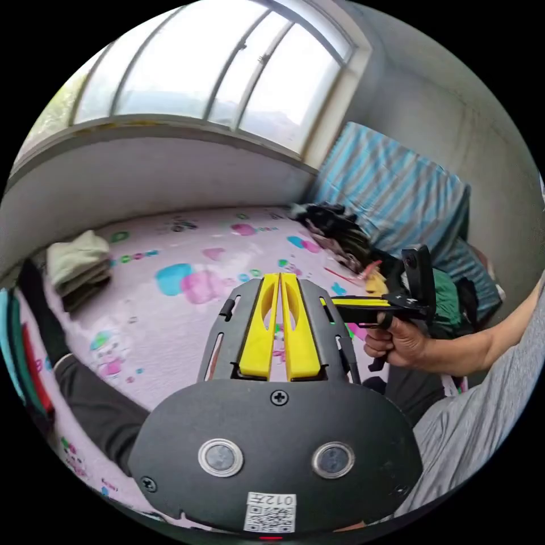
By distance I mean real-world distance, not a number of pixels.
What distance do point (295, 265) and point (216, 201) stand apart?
30.09 inches

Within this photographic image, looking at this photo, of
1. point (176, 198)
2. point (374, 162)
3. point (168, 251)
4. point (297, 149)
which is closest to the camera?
point (168, 251)

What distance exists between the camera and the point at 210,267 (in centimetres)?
64.2

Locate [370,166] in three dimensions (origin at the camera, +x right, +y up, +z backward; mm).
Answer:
(863, 1002, -1069)

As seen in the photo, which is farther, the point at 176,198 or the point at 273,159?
the point at 273,159

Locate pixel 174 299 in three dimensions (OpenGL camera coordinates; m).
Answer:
(-0.341, -0.073, -0.481)

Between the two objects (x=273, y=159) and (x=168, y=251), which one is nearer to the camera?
(x=168, y=251)

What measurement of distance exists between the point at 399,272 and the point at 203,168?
4.757ft

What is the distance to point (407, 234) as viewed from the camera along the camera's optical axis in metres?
1.04

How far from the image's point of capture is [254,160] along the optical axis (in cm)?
99.6

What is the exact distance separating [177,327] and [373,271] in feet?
3.83

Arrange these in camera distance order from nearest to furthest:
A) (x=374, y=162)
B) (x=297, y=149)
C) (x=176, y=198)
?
(x=176, y=198), (x=374, y=162), (x=297, y=149)

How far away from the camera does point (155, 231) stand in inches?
27.38

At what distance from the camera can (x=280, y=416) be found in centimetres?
4.1

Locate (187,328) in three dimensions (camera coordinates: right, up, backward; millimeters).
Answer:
(-265, -154, -428)

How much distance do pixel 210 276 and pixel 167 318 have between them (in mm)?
237

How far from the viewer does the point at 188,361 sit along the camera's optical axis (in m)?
0.36

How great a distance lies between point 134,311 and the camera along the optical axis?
387 mm

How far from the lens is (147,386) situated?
26.7cm

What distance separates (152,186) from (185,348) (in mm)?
904

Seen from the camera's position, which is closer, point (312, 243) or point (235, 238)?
point (235, 238)

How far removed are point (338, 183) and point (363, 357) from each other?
1487mm

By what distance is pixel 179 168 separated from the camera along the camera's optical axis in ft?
2.34
